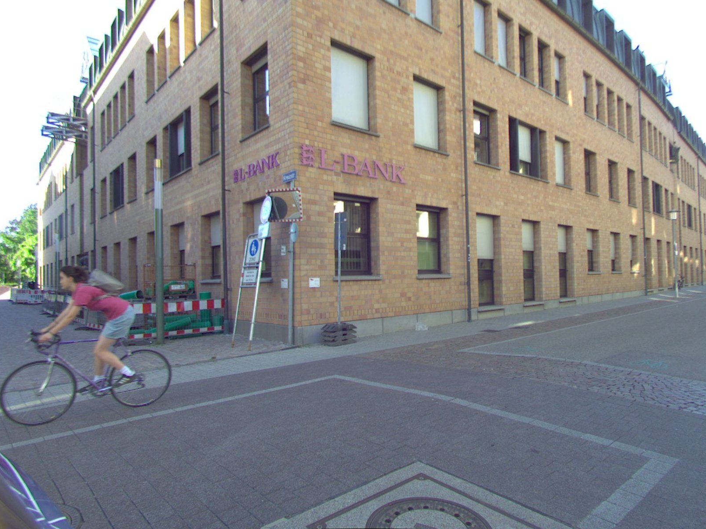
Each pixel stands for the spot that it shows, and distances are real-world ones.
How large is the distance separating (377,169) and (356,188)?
0.98 m

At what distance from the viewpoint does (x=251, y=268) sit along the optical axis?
1213cm

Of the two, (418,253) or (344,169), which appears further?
(418,253)

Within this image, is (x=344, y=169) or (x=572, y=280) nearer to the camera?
(x=344, y=169)

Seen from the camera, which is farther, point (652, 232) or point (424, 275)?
point (652, 232)

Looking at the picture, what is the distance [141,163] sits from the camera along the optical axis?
1949 centimetres

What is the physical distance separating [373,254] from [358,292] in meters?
1.28

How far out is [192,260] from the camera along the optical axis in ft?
48.8

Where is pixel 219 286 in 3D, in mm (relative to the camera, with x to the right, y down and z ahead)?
(-3928, 622, 13135)

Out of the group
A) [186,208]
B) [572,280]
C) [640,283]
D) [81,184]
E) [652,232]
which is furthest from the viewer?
[81,184]

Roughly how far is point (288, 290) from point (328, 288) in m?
0.95

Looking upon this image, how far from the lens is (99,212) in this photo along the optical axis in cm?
2617

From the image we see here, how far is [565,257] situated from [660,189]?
16369 millimetres

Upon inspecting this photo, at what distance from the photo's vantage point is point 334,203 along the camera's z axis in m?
10.7

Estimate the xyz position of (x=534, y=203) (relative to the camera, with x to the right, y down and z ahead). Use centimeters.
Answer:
(719, -233, 1717)

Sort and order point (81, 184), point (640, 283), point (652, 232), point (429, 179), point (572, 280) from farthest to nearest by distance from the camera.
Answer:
point (81, 184) → point (652, 232) → point (640, 283) → point (572, 280) → point (429, 179)

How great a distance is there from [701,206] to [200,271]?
164ft

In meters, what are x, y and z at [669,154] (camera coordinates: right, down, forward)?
(24.68, -8.32, 33.35)

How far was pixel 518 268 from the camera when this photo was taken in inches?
638

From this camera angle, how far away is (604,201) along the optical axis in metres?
21.8

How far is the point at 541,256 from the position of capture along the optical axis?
17.5 meters

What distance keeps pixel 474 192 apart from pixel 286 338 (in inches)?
319

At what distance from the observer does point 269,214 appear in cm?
950
